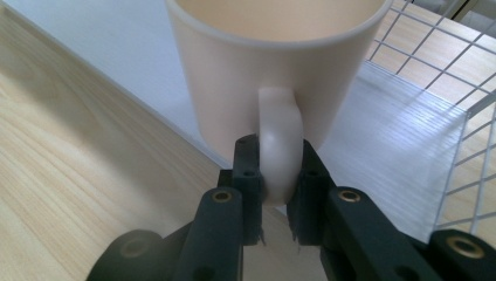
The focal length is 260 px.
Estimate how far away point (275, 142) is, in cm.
7.2
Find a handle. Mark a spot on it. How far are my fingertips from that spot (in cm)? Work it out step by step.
Where the fingertips would meet: pixel (267, 155), depth ≈ 11.2 cm
Handle: pixel (281, 123), depth ≈ 7.3 cm
Forward = object depth - fingertip depth = 7.3 - 11.2 = -3.9 cm
Right of the fingertips ≈ 0.1 cm
Down from the fingertips ≈ -1.1 cm
Straight-line distance = sqrt(forward^2 + right^2 + down^2) = sqrt((-3.9)^2 + 0.1^2 + (-1.1)^2) = 4.1 cm
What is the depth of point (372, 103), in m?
0.198
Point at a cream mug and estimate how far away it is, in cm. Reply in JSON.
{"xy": [273, 52], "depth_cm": 7.0}
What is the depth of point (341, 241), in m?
0.063
